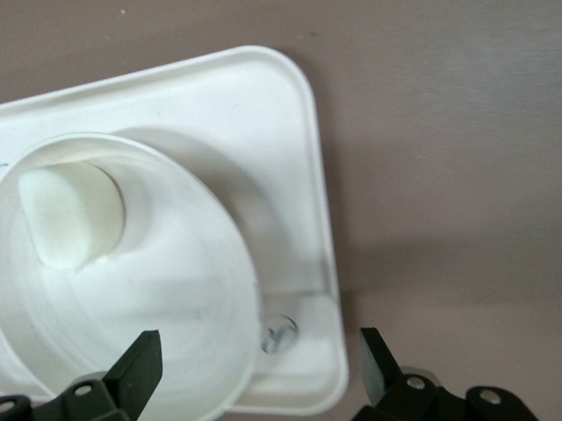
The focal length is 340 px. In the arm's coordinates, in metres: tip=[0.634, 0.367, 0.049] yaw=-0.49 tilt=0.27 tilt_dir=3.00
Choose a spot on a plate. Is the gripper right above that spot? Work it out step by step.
Plate: pixel (178, 276)
Where the gripper would land: (286, 289)
Gap right in the picture: about -0.074 m
Gap up in the picture: about 0.003 m
Picture right, in the arm's axes = (cos(yaw), sin(yaw)) = (cos(-0.49), sin(-0.49)) = (0.882, -0.471)
Picture up, in the arm's axes = (-sin(yaw), cos(yaw)) = (0.471, 0.882)
Move = gap right * picture right + gap up * picture up = -0.074 * (0.882, -0.471) + 0.003 * (0.471, 0.882) = (-0.064, 0.037) m
Goal = tip + move = (0.634, 0.367) + (-0.064, 0.037) = (0.570, 0.404) m
Length of the move = sqrt((-0.064)^2 + 0.037^2) = 0.074 m
Lined up (within 0.02 m)? 0.074 >= 0.02, so no
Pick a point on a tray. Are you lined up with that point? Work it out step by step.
Tray: pixel (231, 113)
Where the gripper would land: (286, 289)
Gap right in the picture: about -0.031 m
Gap up in the picture: about 0.108 m
Picture right, in the arm's axes = (cos(yaw), sin(yaw)) = (cos(-0.49), sin(-0.49)) = (0.882, -0.471)
Picture up, in the arm's axes = (-sin(yaw), cos(yaw)) = (0.471, 0.882)
Move = gap right * picture right + gap up * picture up = -0.031 * (0.882, -0.471) + 0.108 * (0.471, 0.882) = (0.024, 0.110) m
Goal = tip + move = (0.634, 0.367) + (0.024, 0.110) = (0.658, 0.477) m
Length of the move = sqrt(0.024^2 + 0.110^2) = 0.113 m
Lined up (within 0.02 m)? 0.113 >= 0.02, so no
